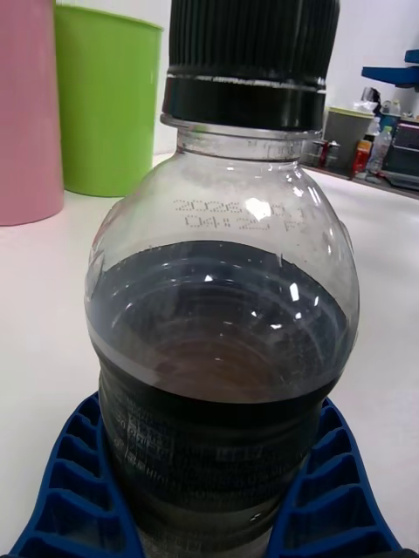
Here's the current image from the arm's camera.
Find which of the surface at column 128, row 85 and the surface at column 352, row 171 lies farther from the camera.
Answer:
The surface at column 352, row 171.
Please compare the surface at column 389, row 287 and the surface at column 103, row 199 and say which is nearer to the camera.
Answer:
The surface at column 389, row 287.
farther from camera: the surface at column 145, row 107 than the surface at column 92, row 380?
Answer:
Yes.
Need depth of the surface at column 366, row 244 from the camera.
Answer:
Roughly 48.8 cm.
